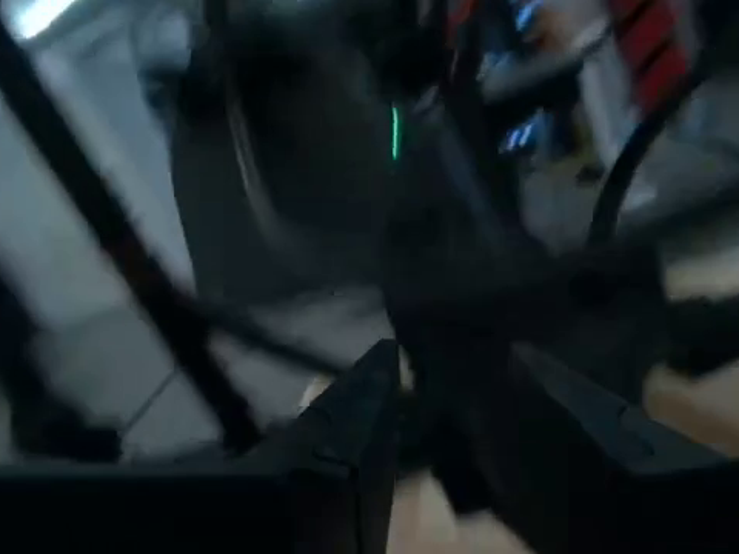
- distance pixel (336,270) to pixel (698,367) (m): 0.139
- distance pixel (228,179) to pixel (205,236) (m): 0.016
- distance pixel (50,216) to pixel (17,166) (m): 0.355
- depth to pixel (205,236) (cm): 13.2
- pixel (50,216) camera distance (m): 3.524
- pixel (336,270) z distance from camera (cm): 12.5
